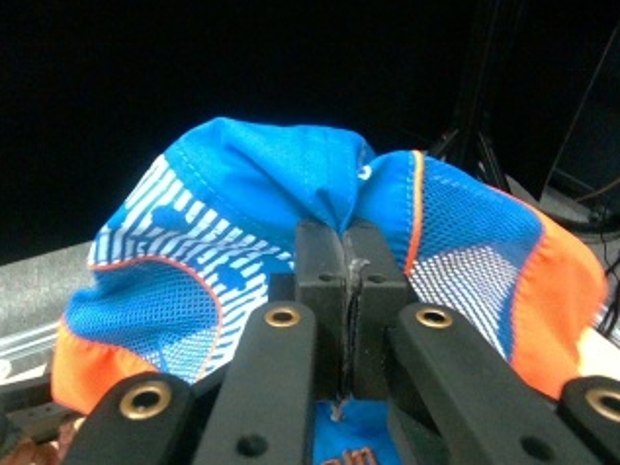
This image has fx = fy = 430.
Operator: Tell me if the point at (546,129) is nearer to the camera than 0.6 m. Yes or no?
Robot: No.
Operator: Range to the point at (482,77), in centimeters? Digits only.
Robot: 127.3
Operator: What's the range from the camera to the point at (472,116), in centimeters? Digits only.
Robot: 135.6
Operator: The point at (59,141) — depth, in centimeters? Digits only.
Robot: 93.5
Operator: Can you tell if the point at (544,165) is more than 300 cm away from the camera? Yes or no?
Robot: No.
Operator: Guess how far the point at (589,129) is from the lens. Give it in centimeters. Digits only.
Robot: 127.7
